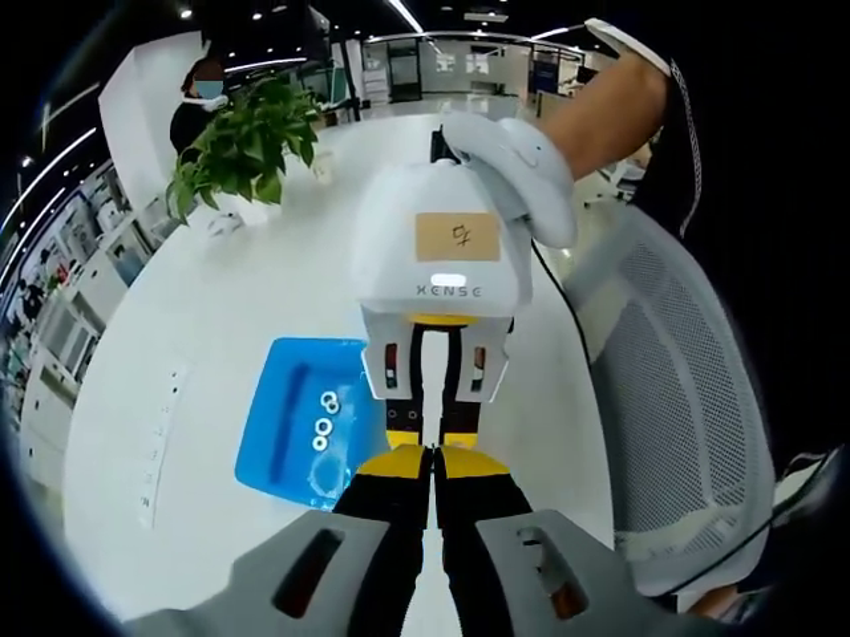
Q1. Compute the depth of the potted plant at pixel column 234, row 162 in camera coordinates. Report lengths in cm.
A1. 38

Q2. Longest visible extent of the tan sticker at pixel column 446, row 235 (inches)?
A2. 1

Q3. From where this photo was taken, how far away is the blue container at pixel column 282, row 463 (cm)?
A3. 24

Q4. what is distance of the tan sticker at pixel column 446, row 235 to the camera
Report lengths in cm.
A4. 8

